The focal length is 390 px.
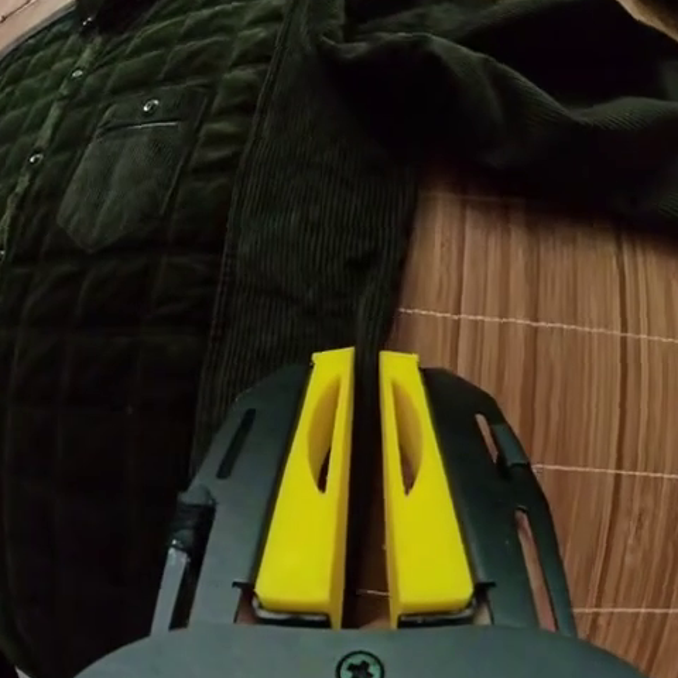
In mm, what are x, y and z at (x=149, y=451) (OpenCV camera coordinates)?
(-100, 56, 186)

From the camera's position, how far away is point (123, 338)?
0.668ft

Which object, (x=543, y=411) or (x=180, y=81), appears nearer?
(x=543, y=411)

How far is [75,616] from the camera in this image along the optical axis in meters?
0.174

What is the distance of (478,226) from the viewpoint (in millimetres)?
192

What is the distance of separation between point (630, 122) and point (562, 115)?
0.132ft

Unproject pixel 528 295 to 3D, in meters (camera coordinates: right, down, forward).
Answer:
(0.093, -0.023, 0.179)

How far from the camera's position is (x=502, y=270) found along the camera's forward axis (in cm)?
18.5

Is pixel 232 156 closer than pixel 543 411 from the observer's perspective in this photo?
No

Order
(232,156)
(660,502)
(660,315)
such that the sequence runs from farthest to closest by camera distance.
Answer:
(232,156), (660,315), (660,502)

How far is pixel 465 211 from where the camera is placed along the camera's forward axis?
7.70 inches

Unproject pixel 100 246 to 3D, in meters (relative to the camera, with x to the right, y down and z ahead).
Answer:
(-0.150, -0.060, 0.221)

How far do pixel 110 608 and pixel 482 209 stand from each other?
1.000 feet

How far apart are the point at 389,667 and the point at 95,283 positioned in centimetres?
24.7

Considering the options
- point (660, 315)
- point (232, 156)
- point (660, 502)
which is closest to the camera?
point (660, 502)

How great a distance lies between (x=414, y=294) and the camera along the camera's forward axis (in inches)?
7.54

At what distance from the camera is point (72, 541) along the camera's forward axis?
0.603ft

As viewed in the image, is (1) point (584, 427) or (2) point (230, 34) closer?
(1) point (584, 427)

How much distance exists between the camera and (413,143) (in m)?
0.196

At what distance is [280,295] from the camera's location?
0.623 ft

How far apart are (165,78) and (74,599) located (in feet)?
1.181

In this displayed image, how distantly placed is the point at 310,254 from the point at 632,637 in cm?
25.5

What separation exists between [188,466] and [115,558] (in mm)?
75
